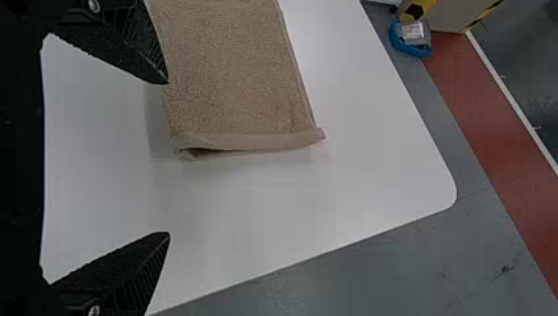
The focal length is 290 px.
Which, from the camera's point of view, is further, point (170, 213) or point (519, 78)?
point (519, 78)

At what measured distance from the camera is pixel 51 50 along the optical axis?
0.266 m

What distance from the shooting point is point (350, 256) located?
1.208 metres

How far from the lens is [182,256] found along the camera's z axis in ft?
0.778

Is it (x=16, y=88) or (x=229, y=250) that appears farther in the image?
(x=229, y=250)

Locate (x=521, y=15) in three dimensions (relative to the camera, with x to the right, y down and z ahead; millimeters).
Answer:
(2865, -1701, 3409)

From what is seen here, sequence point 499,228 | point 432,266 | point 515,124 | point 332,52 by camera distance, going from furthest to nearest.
1. point 515,124
2. point 499,228
3. point 432,266
4. point 332,52

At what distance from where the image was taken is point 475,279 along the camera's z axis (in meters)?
1.422

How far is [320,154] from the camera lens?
1.102 ft

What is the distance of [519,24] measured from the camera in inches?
128.00

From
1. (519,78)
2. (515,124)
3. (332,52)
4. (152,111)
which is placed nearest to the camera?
(152,111)

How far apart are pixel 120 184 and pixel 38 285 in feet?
0.533

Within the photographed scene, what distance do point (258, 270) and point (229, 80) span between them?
20.6 centimetres

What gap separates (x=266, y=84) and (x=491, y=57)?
3.085 metres

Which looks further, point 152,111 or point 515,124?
point 515,124

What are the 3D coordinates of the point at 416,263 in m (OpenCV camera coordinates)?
(0.621, 0.499, 1.322)

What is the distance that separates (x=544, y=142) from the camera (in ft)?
7.515

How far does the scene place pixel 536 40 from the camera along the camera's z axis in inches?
127.00

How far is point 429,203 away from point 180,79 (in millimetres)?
338

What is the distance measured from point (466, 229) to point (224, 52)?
169.3cm

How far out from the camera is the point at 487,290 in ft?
4.674

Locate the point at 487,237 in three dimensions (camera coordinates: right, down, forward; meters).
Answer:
(1.142, 0.452, 1.583)

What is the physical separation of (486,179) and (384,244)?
997 mm
